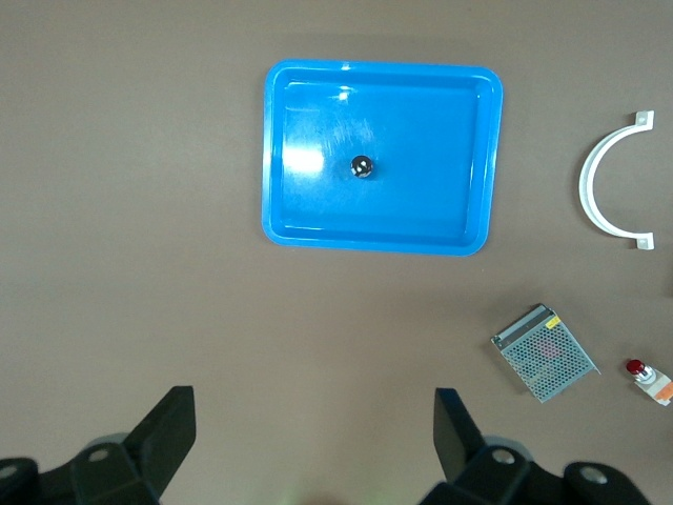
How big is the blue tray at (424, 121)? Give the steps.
Physical size ≈ 33.4 cm
Edge pixels: (263, 149), (494, 163)
Size in the image = sqrt((494 - 263)^2 + (163 - 149)^2) = 231 px
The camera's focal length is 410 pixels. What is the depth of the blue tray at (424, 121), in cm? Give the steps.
Distance from the camera = focal length * physical size / size in the image = 410 * 33.4 / 231 = 59.3 cm
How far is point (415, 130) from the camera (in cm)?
60.3
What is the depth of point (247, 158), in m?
0.622
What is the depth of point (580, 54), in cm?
57.6
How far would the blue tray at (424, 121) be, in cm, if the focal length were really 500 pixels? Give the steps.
Distance from the camera = focal length * physical size / size in the image = 500 * 33.4 / 231 = 72.3 cm
